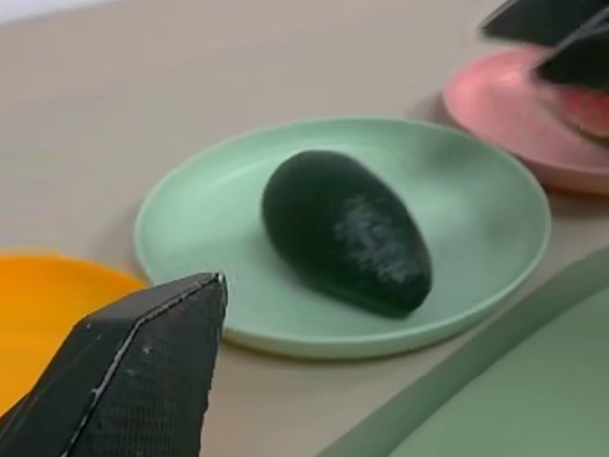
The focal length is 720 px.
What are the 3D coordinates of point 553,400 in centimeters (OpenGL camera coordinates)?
(8.9, -6.2, -24.3)

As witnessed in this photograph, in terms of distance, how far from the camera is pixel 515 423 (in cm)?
23.7

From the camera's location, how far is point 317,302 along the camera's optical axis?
301 millimetres

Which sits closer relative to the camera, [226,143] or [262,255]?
[262,255]

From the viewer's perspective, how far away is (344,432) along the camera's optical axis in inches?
9.61

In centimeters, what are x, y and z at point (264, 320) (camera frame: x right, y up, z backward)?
(-1.5, -3.7, -28.9)

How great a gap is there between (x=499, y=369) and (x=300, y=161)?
0.125m

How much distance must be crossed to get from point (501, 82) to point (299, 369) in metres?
0.289

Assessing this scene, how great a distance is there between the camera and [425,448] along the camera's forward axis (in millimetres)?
232

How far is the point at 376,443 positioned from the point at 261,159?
0.681 ft

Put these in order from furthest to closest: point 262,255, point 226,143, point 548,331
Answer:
point 226,143, point 262,255, point 548,331

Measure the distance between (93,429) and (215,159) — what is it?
13.33 inches

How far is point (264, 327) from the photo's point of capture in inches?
11.24

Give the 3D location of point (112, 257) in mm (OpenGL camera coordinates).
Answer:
(-88, -14, -347)

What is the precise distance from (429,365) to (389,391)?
2.0 centimetres

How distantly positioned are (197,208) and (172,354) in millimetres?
290

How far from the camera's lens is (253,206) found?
0.369 m

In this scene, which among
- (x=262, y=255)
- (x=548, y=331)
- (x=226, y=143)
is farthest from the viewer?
(x=226, y=143)

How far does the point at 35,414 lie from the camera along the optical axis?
0.068 metres

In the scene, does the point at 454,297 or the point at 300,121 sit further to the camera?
the point at 300,121

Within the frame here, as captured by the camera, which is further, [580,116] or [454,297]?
[580,116]

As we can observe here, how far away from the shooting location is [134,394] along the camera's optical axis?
0.243ft

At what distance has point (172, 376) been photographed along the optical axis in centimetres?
8.4
